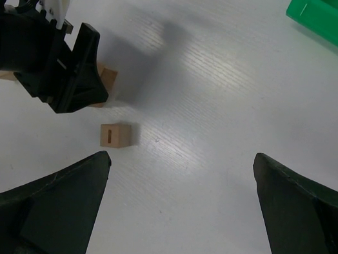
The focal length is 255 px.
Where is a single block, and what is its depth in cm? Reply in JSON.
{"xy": [115, 134], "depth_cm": 33.5}
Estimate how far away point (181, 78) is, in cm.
33.5
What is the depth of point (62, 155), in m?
0.403
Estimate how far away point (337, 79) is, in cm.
27.6
